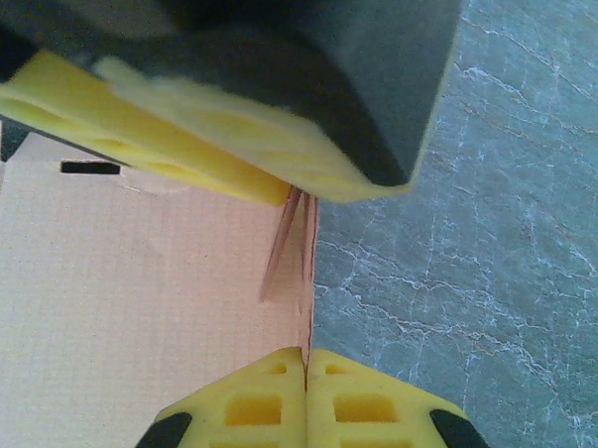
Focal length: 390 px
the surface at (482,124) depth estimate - 21 centimeters
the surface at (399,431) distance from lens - 6 centimeters
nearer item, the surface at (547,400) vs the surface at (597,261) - The surface at (547,400)
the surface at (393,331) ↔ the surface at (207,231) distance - 8 centimeters
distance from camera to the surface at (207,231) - 14 centimeters
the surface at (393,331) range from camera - 16 centimeters
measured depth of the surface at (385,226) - 17 centimeters
